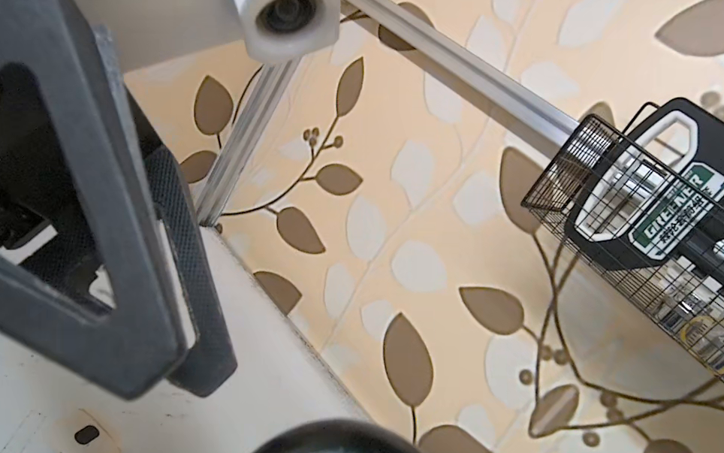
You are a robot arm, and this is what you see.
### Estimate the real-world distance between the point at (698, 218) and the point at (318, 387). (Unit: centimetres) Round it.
approximately 45 cm

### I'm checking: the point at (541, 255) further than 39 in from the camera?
no

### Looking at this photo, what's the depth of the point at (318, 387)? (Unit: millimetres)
approximately 647 mm

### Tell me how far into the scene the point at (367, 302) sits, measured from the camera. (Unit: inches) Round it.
approximately 28 in

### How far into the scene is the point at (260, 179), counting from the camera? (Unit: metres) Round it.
approximately 0.84 m

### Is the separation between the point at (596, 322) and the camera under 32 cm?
no

